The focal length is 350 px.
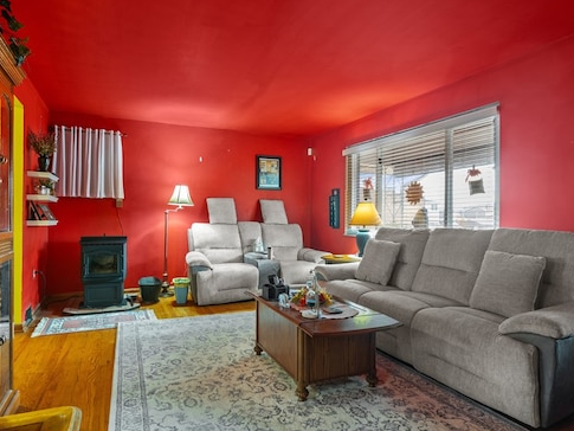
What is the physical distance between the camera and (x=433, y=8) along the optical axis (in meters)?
2.30

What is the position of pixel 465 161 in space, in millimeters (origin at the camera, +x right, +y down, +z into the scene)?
(1699, -514, 3562)

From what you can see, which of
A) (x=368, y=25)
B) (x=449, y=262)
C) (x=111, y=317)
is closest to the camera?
(x=368, y=25)

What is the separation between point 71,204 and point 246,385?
356 cm

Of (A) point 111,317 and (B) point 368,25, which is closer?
(B) point 368,25

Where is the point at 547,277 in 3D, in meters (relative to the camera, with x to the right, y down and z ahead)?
(1.71, 0.42, 2.49)

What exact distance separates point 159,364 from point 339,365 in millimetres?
1314

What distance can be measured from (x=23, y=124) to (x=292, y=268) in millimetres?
3445

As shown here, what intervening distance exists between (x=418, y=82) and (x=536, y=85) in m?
0.93

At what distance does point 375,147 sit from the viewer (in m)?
4.57

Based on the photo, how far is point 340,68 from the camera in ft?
10.4

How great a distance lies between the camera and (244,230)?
16.9 ft

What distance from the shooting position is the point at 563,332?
6.22ft

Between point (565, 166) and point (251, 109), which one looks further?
point (251, 109)

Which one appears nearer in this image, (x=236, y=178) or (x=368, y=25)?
(x=368, y=25)

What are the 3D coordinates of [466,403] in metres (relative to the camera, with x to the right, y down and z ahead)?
(1.06, 1.11, 2.17)

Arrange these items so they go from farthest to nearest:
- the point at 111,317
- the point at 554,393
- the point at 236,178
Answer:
the point at 236,178 → the point at 111,317 → the point at 554,393

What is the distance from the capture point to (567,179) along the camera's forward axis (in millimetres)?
2808

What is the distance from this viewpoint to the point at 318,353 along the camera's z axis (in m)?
2.21

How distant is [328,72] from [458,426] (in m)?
2.81

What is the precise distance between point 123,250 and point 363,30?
11.0 feet

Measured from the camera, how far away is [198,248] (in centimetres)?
474

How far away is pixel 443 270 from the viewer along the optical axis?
309 centimetres
